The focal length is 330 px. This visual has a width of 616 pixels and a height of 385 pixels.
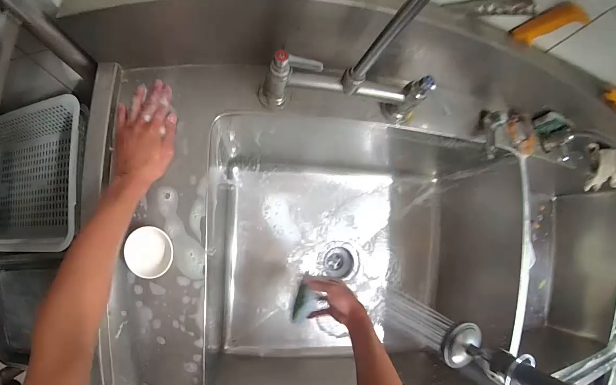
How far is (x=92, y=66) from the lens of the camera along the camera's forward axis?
1.361 ft

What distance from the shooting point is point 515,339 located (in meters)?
0.542

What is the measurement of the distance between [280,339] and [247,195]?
39.5 cm

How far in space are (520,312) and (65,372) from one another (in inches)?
30.32

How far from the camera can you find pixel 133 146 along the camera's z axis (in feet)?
1.329

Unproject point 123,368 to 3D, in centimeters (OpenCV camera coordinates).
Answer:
(-28.6, 28.0, 39.9)

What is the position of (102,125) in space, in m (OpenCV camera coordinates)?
(-0.303, -0.111, 0.412)

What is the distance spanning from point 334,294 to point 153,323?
34.2 centimetres

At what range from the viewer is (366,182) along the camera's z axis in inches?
35.87

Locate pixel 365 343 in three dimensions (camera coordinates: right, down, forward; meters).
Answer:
(0.109, 0.256, 0.515)

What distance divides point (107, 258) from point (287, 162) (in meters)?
0.604

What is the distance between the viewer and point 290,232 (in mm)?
841

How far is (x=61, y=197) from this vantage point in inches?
22.16

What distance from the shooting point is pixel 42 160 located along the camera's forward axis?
0.554m

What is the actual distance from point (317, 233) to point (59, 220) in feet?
2.109

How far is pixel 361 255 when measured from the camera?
0.883 meters

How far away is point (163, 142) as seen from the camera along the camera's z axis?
0.433 m
